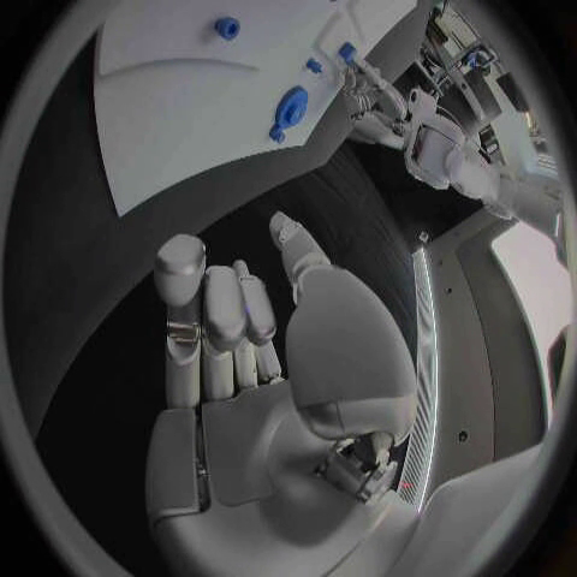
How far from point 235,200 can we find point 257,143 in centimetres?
13.0

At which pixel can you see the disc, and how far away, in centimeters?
(289, 109), 18.5 centimeters

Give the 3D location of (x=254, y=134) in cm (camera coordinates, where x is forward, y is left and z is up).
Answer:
(19.1, 4.2, 17.7)

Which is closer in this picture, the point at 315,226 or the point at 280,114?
the point at 280,114

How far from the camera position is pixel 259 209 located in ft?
2.682

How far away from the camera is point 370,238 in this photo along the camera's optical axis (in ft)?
4.627

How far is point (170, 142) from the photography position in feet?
0.346

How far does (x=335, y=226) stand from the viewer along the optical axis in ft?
3.734

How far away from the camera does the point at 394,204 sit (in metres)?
2.096

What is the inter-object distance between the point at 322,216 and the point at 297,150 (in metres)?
0.764

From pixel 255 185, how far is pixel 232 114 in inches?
8.64

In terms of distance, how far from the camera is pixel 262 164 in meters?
0.301

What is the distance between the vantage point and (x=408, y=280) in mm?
1686

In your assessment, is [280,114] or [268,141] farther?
[268,141]

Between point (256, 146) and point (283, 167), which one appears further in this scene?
point (283, 167)

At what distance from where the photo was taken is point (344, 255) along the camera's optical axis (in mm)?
1075

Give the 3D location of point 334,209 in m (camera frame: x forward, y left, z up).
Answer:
(1.205, -0.409, 0.502)

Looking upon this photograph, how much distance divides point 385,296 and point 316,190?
2.961 feet
